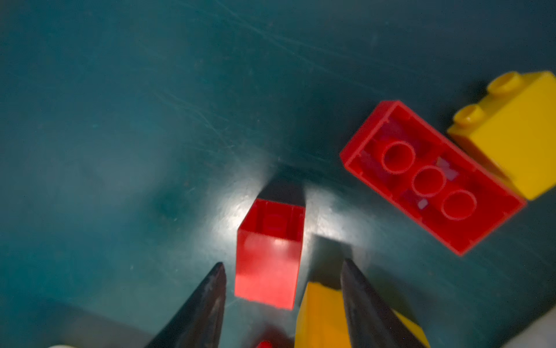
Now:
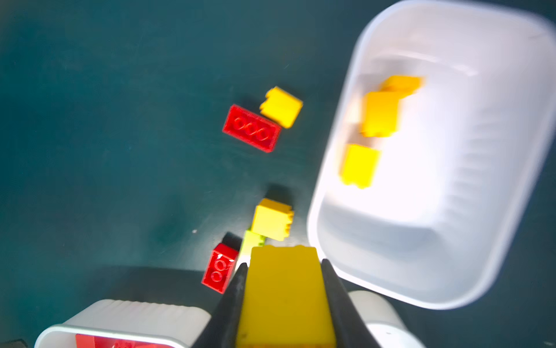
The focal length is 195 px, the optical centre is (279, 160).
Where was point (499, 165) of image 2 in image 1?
out of view
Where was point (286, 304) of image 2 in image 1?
moved
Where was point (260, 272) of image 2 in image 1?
moved
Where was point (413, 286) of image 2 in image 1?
out of view
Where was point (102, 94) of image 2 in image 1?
out of view
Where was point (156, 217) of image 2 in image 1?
[152, 265]
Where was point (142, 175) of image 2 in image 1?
[125, 185]
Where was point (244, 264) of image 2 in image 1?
moved
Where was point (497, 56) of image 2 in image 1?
out of view
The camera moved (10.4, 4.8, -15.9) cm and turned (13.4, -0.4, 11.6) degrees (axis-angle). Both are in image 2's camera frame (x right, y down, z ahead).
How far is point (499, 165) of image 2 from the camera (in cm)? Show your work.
Match in image 1: out of view, so can't triangulate
Depth by eye ≈ 18.1 cm
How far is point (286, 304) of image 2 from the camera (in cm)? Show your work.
Match in image 1: it moved, so can't triangulate
Depth by eye ≈ 6.5 cm
